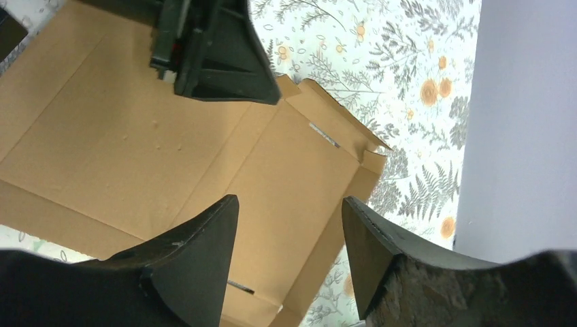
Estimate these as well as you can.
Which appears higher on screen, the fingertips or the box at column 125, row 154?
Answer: the box at column 125, row 154
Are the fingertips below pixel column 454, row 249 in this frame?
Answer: no
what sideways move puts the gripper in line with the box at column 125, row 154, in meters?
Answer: 0.145 meters left
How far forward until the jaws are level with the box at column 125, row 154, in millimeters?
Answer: 91 millimeters
